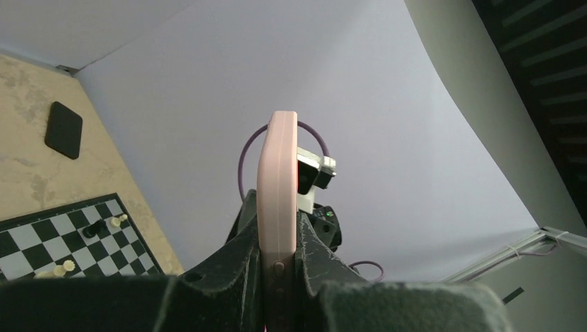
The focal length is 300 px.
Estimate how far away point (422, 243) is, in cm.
83.4
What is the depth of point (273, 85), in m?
0.849
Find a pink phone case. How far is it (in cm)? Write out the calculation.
Pixel: (277, 162)
Edges: (257, 221), (295, 221)
Size in the image = 295 − 257 = 38 px
Actual size ≈ 1.2 cm
Distance from the camera = focal length × actual size ÷ size in the image = 300 × 1.2 ÷ 38 = 9.5 cm
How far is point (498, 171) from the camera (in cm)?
82.5
